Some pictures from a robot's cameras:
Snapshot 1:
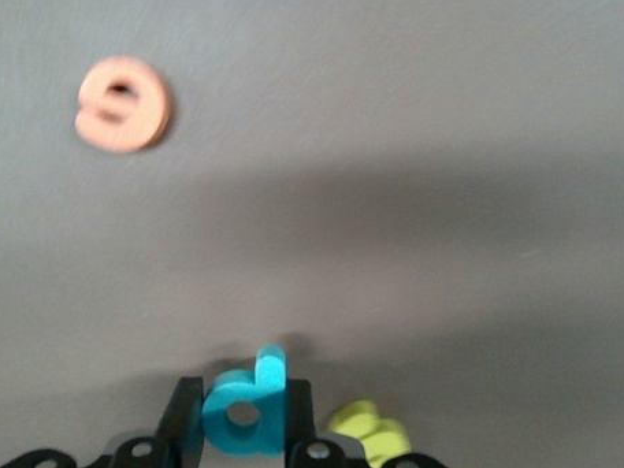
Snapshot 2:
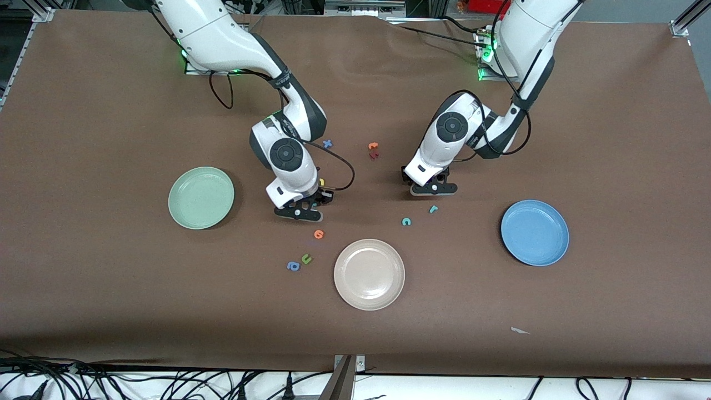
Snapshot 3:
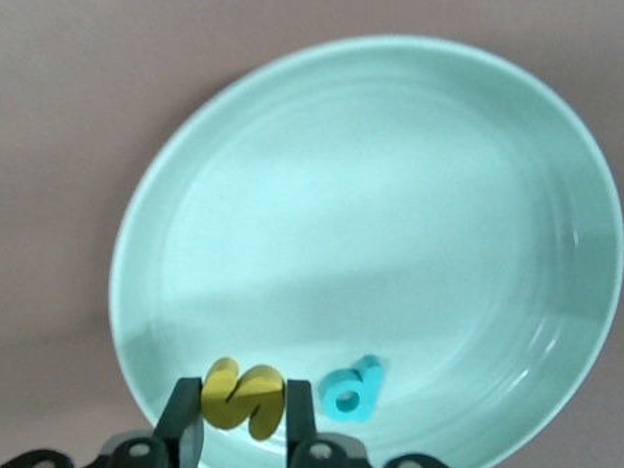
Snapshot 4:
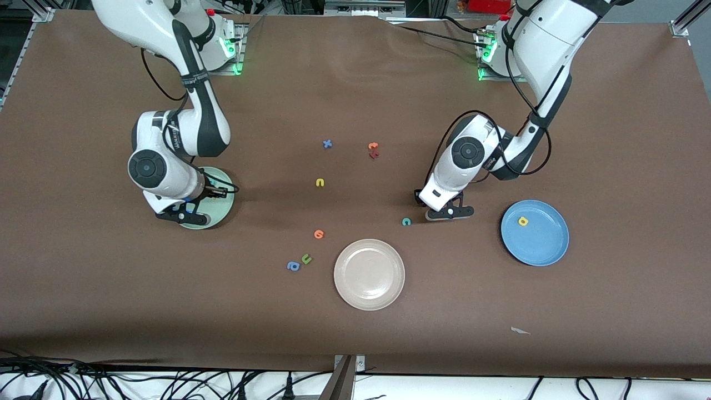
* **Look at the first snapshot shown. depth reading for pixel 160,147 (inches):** 6.3
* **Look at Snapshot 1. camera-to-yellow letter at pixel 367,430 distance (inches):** 6.8
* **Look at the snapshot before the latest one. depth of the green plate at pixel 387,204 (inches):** 8.4
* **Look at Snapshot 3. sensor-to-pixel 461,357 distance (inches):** 9.6
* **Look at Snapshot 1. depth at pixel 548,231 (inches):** 6.7
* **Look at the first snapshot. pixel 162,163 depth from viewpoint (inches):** 6.4
